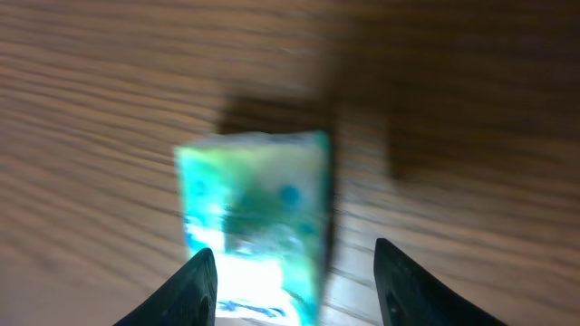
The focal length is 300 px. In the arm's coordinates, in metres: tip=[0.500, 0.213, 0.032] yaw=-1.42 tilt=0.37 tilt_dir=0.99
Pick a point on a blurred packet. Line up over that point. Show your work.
Blurred packet: at (258, 217)
Where the gripper would land: (293, 257)
Gap right in the image ≈ -0.012 m
Gap up in the image ≈ 0.014 m
Image right, in the arm's axes = (cos(yaw), sin(yaw)) = (cos(-1.42), sin(-1.42)) = (0.150, -0.989)
Image up, in the arm's axes = (-sin(yaw), cos(yaw)) = (0.989, 0.150)
Move = gap right × image right + gap up × image up = -0.012 × (0.150, -0.989) + 0.014 × (0.989, 0.150) = (0.012, 0.014) m
Goal = tip + move = (0.500, 0.213) + (0.012, 0.014) = (0.512, 0.227) m
Distance to move = √(0.012² + 0.014²) = 0.018 m
Already lined up (within 0.02 m)? 0.018 < 0.02, so yes
